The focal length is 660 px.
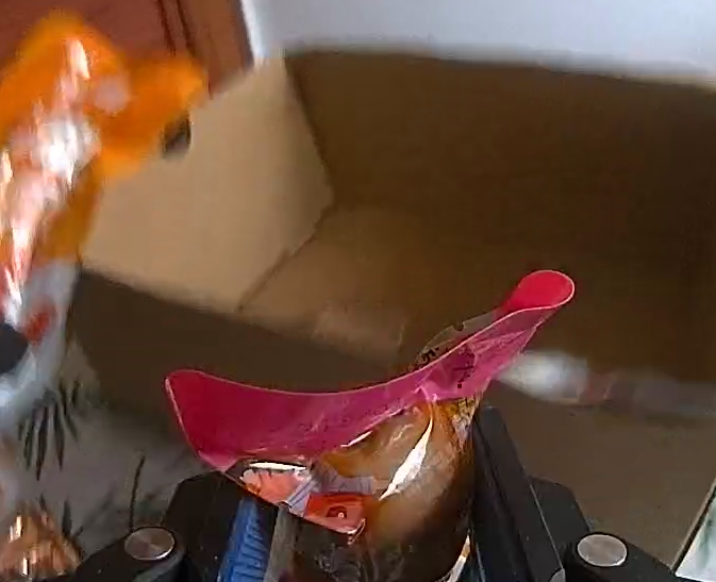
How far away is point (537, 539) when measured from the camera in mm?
79

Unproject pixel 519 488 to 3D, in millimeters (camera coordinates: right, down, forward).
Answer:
(23, 29, 90)

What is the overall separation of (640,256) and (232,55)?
211.9 cm

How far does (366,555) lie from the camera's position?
0.311ft

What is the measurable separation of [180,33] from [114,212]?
107.4 centimetres

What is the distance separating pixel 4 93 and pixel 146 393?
0.584ft

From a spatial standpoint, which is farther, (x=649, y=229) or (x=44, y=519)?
(x=649, y=229)

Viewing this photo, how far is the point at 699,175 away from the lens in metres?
0.331

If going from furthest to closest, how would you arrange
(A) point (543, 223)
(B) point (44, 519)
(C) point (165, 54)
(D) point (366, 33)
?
(D) point (366, 33), (C) point (165, 54), (A) point (543, 223), (B) point (44, 519)

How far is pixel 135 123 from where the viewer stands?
0.597 feet

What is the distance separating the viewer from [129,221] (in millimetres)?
336

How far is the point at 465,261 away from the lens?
0.416 metres

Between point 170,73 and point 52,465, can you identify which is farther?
point 52,465

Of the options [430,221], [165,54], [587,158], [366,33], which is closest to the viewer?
[587,158]

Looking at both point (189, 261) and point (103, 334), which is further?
point (189, 261)

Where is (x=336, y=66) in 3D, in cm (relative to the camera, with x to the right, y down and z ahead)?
(-1.4, -14.7, 41.4)

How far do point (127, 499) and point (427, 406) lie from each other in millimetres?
259

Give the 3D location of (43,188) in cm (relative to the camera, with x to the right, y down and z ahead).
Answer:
(-9.0, -2.8, 17.1)

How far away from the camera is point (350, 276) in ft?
1.379

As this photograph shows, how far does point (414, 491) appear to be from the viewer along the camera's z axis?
95 millimetres

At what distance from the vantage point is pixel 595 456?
17.9 cm

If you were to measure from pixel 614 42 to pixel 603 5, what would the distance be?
0.398 ft

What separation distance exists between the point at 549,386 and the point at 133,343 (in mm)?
183
